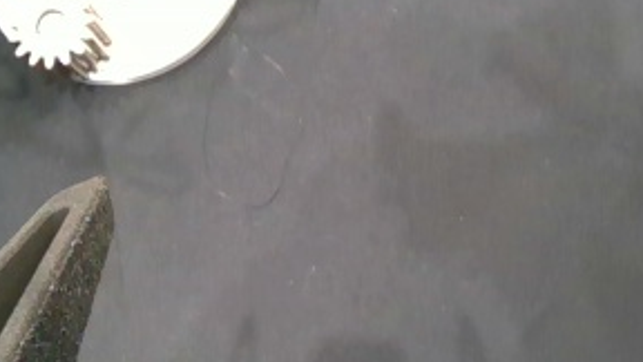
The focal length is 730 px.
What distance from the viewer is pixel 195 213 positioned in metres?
0.357

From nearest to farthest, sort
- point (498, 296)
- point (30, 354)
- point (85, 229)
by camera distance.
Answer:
point (30, 354), point (85, 229), point (498, 296)

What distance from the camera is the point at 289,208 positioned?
0.356m

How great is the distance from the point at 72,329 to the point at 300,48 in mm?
280

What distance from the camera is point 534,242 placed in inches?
13.67

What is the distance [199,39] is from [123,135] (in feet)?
0.201

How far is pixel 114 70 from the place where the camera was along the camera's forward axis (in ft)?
1.201

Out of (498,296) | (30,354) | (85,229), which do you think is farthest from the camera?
(498,296)

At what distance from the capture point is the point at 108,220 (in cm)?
12.7

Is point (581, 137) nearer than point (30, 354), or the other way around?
point (30, 354)

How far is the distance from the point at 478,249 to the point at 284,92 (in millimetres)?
123

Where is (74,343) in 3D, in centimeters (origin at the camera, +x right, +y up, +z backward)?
(-3.8, -2.5, -10.9)

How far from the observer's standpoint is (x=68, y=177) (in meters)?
0.363

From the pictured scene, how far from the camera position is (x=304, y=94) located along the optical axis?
366mm

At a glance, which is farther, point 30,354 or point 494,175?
point 494,175

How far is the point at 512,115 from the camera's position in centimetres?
35.9

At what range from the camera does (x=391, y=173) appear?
1.171ft

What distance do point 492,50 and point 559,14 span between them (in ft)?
0.125

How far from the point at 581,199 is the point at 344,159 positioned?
0.116 meters

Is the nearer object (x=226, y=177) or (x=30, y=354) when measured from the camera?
(x=30, y=354)

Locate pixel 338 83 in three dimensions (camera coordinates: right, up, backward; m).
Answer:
(0.008, 0.048, -0.366)

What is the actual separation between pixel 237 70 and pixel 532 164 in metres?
0.153

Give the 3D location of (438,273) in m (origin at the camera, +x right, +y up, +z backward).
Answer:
(0.056, -0.045, -0.347)
